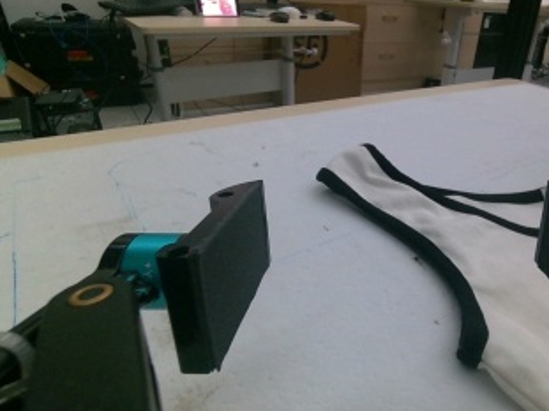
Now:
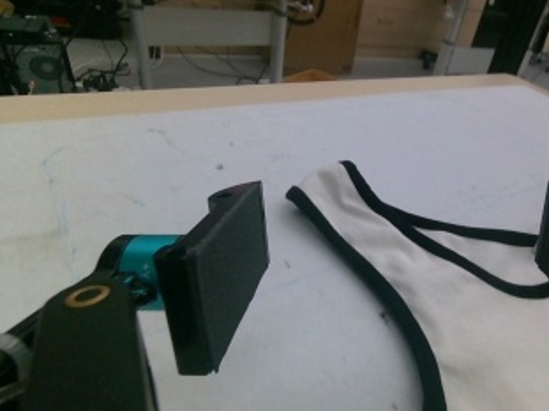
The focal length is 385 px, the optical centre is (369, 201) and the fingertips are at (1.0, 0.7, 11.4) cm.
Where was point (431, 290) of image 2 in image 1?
[457, 233]
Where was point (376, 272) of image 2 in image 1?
[406, 226]
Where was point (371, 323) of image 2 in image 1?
[407, 264]
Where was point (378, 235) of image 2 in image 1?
[403, 199]
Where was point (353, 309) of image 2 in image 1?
[389, 256]
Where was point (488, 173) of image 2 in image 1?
[499, 151]
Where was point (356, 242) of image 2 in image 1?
[384, 206]
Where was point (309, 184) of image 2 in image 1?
[336, 164]
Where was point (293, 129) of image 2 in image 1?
[316, 133]
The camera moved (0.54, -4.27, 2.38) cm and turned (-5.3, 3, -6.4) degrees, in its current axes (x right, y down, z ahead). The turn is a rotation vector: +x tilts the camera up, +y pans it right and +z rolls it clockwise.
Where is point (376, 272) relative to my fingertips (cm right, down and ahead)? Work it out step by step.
Match in image 1: (406, 226)
Lens distortion: small
Without the rotation = (406, 226) rotated by (5.3, -3, 6.4) degrees = (385, 193)
Shift in y = 193 - 272 = -79 px
Pixels from centre = 193 - 201 = -8 px
Depth = (focal length * move down - pixels from centre * move ahead) / shift = (385 * (-4.27) - (-8) * 2.38) / (-79) = (-1643.95 - (-19.04)) / (-79) = -1624.91 / (-79) = 20.6 cm
Right of the camera = (x - centre x) * depth / focal length = (376 - 369) * 20.6 / 385 = 0.4 cm
Down from the camera = (y - centre y) * depth / focal length = (272 - 201) * 20.6 / 385 = 3.8 cm
Offset = (right, down, depth) - fingertips = (0.4, 3.8, 20.6) - (1.0, 0.7, 11.4) = (-0.6, 3.1, 9.2) cm
Between the fingers? no
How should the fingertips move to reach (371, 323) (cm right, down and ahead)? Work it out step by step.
Match in image 1: (407, 264)
Lens distortion: small
Without the rotation = (407, 264) rotated by (5.3, -3, 6.4) degrees = (381, 230)
Shift in y = 230 - 323 = -93 px
Pixels from centre = 230 - 201 = 29 px
Depth = (focal length * move down - pixels from centre * move ahead) / shift = (385 * (-4.27) - 29 * 2.38) / (-93) = (-1643.95 - 69.02) / (-93) = -1712.97 / (-93) = 18.4 cm
Right of the camera = (x - centre x) * depth / focal length = (371 - 369) * 18.4 / 385 = 0.1 cm
Down from the camera = (y - centre y) * depth / focal length = (323 - 201) * 18.4 / 385 = 5.8 cm
Offset = (right, down, depth) - fingertips = (0.1, 5.8, 18.4) - (1.0, 0.7, 11.4) = (-0.9, 5.1, 7.0) cm
Between the fingers? no
